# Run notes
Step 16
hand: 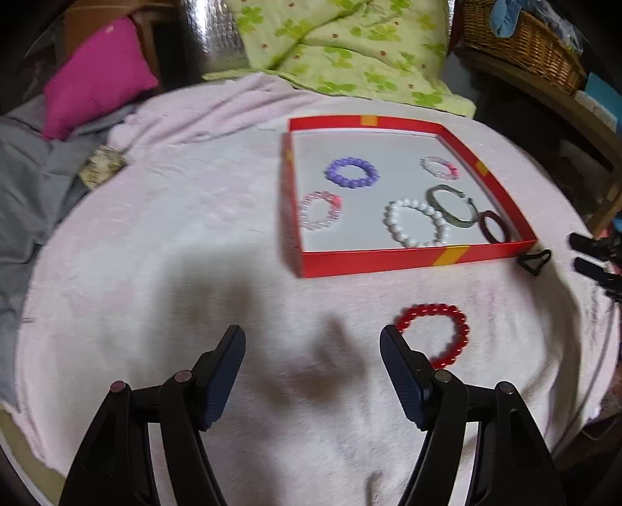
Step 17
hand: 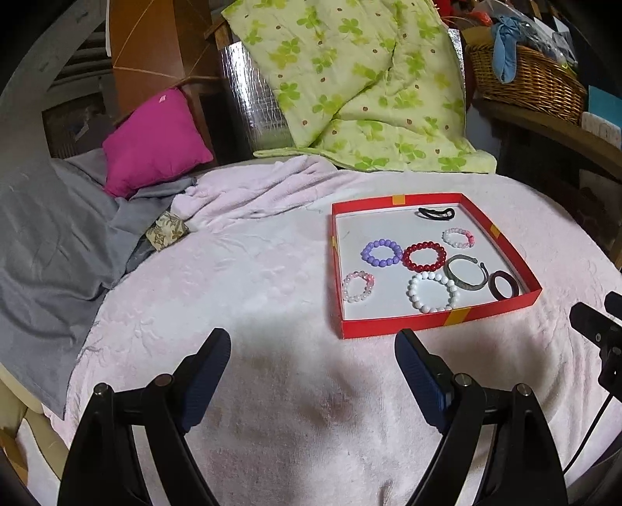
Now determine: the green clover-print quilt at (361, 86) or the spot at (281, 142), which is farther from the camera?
The spot at (281, 142)

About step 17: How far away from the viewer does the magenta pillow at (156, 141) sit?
Approx. 559 mm

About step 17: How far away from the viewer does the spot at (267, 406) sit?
Approx. 198 mm

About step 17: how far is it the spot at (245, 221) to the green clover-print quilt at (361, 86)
Approx. 664 mm

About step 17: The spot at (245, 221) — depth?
Approx. 526 mm

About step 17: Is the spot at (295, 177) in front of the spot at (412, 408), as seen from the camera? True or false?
False

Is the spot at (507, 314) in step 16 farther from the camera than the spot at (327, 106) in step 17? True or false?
False

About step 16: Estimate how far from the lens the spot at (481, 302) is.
Approx. 168 mm

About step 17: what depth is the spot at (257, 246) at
Approx. 418 mm

